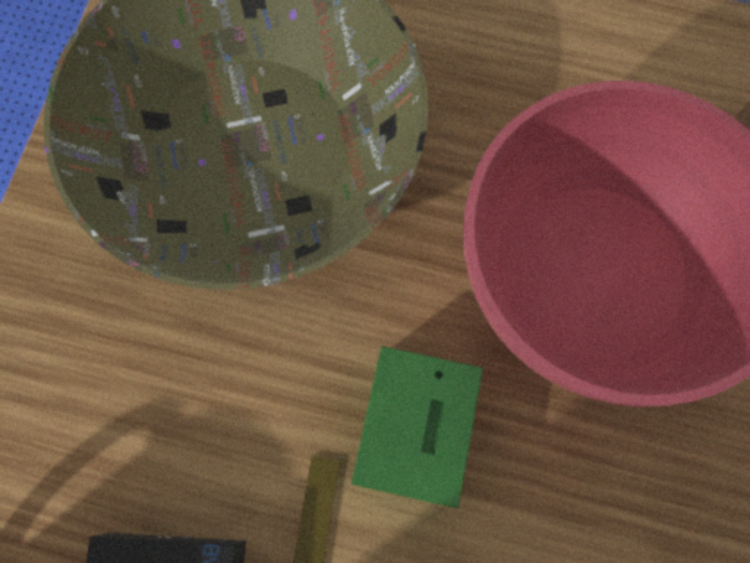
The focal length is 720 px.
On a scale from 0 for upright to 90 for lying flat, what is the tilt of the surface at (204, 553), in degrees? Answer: 90
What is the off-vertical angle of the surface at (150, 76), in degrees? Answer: 46
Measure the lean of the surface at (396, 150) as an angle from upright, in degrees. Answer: 39
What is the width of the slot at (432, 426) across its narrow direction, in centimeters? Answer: 0.7
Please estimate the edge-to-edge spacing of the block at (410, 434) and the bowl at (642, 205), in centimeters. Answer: 1.7
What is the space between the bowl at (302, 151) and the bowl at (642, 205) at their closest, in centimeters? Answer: 3.0
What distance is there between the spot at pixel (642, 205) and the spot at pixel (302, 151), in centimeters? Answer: 19.7
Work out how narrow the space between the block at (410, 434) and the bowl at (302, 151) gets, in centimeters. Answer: 5.0
